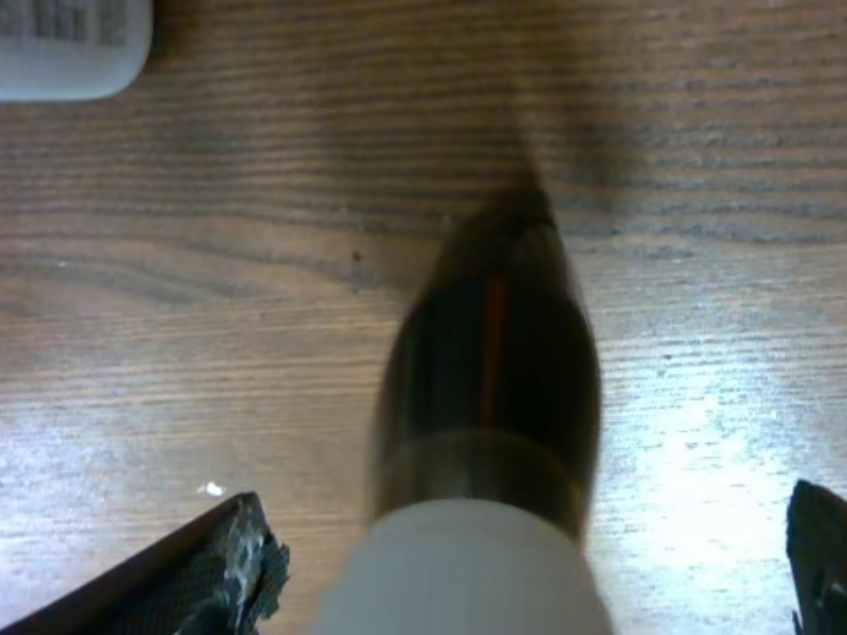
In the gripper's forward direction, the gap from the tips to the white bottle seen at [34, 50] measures 3.1 cm.
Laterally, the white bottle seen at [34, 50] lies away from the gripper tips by 7.8 cm left.
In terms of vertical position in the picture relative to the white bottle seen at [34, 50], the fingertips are further down.
